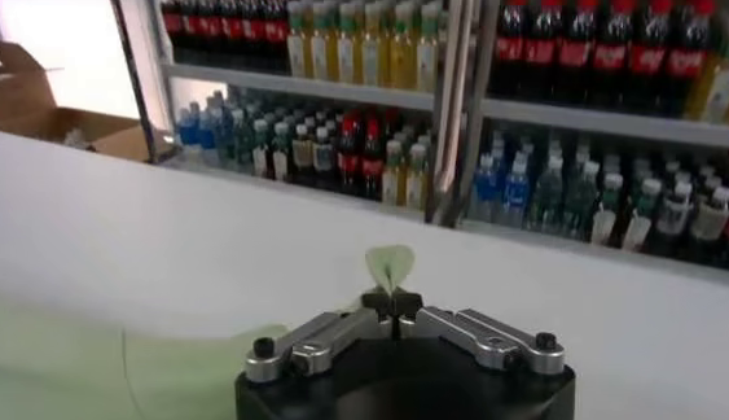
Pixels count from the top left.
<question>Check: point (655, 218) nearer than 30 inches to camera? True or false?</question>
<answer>false</answer>
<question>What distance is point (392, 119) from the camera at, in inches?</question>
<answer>49.8 inches</answer>
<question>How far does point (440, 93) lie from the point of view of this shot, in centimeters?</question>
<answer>95.6 centimeters</answer>
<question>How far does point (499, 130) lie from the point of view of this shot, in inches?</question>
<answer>48.1 inches</answer>
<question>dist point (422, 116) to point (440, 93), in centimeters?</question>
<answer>33.1 centimeters</answer>
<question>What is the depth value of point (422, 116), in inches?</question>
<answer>50.7 inches</answer>
